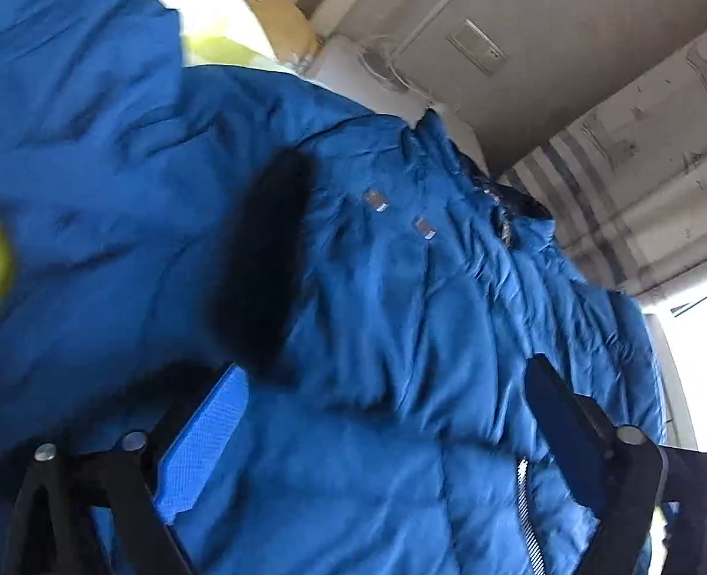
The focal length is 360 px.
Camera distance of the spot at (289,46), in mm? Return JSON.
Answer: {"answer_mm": 676}
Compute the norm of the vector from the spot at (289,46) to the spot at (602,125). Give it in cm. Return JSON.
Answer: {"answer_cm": 78.5}
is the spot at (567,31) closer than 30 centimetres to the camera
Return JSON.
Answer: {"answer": false}
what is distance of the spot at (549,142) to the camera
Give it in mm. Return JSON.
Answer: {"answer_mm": 810}
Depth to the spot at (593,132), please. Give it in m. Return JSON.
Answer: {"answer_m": 0.701}
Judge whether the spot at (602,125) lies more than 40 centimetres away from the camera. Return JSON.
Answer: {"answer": true}
